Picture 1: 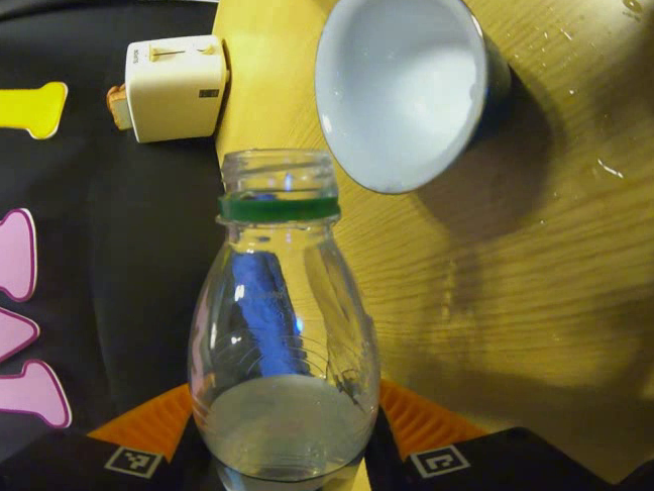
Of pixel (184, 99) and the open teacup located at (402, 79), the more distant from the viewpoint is pixel (184, 99).
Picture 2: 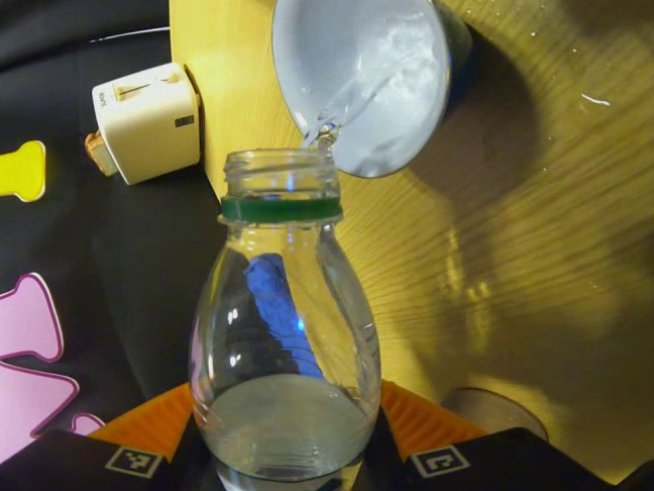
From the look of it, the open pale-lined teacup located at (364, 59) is 9.9 cm from the camera.
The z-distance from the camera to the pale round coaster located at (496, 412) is 20.0 cm.
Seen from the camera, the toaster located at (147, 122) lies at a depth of 38.4 cm.
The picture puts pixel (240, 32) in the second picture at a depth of 23.1 cm.
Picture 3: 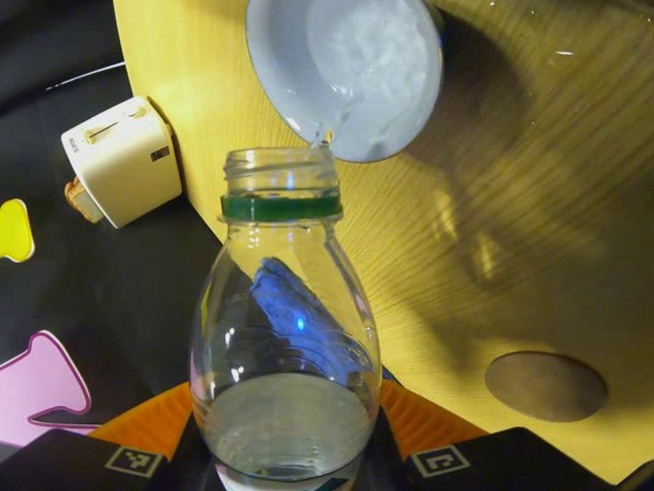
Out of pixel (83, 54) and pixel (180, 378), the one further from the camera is pixel (83, 54).
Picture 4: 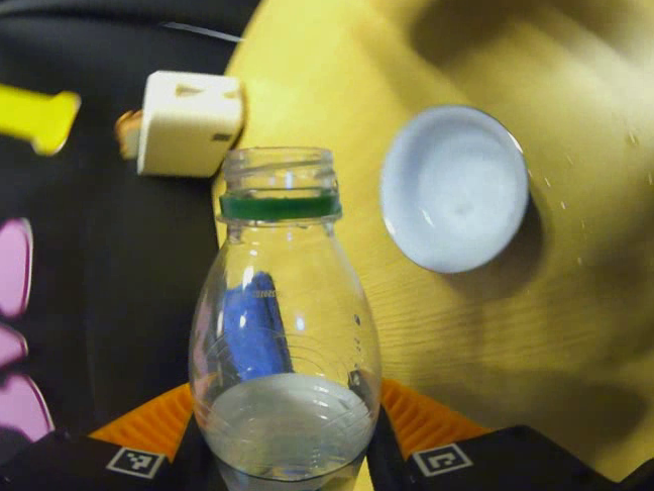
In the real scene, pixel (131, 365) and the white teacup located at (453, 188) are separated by 45.4 cm, point to point.
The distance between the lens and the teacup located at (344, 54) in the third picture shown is 10.5 cm.
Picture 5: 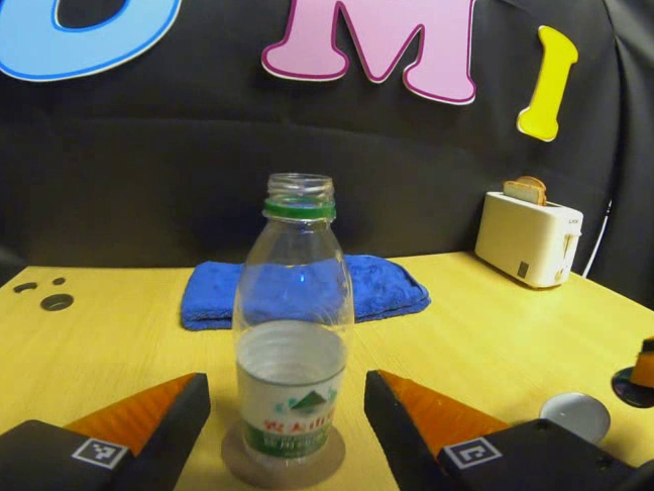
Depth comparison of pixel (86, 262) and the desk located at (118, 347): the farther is pixel (86, 262).
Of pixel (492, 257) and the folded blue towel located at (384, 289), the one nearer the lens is the folded blue towel located at (384, 289).
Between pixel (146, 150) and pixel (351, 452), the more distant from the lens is pixel (146, 150).
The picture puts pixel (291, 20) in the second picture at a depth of 9.9 cm.
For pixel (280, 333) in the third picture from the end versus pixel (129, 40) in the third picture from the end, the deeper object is pixel (129, 40) in the third picture from the end.
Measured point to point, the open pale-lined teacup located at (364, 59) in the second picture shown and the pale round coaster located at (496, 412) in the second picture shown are 27.8 cm apart.
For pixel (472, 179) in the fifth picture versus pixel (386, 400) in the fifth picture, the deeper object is pixel (472, 179) in the fifth picture.
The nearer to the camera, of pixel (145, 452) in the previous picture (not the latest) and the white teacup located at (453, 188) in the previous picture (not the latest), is pixel (145, 452) in the previous picture (not the latest).
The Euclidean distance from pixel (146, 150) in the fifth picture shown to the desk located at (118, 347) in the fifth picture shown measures 28.5 cm.
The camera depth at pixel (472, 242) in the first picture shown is 15.5 cm.
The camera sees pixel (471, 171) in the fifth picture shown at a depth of 56.1 cm.
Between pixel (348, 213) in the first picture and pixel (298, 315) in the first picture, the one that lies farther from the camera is pixel (348, 213) in the first picture.
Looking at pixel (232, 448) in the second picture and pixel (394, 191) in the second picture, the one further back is pixel (394, 191) in the second picture.
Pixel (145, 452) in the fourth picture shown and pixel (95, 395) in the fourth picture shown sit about 38.4 cm from each other.
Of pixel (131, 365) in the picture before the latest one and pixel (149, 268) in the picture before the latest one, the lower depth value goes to pixel (131, 365) in the picture before the latest one.
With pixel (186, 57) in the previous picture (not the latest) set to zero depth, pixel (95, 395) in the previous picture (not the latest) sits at -32.3 cm.
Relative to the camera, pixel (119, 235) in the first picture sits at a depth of 41.2 cm.
